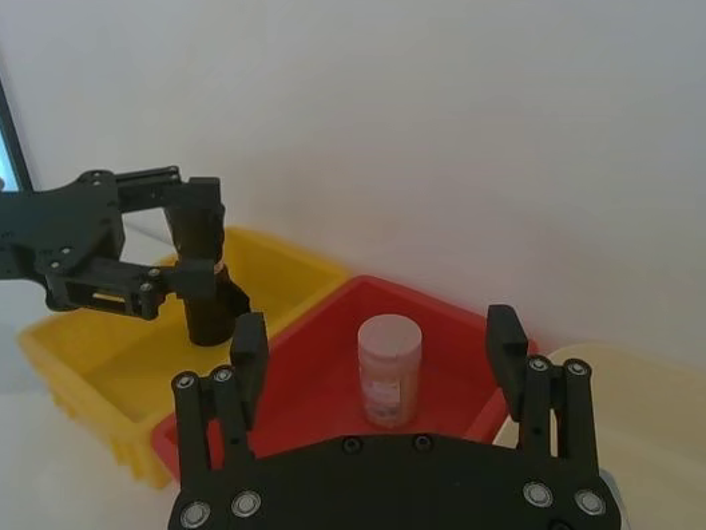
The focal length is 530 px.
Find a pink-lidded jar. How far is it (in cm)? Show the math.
Location: (389, 336)
Endpoints: (360, 371), (417, 371)
Apparent size = 417 - 360 = 57 px
Real size ~ 4.4 cm
Distance = focal length * real size / apparent size = 530 * 4.4 / 57 = 40.9 cm
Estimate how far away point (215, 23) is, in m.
0.518
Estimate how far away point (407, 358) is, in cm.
39.2
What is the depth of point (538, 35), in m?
0.356
